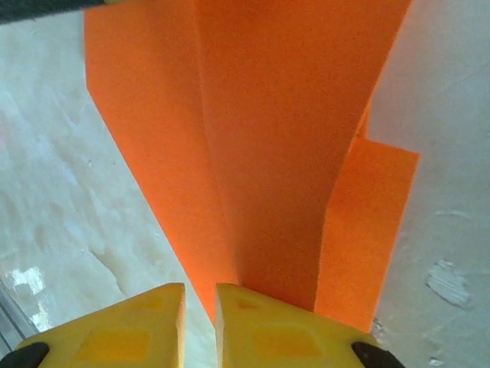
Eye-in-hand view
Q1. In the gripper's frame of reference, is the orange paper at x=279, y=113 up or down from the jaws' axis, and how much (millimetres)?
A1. 44 millimetres up.

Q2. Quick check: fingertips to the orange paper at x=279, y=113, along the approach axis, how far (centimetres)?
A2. 1.1 centimetres.

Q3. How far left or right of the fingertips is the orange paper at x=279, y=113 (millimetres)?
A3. 17 millimetres right.

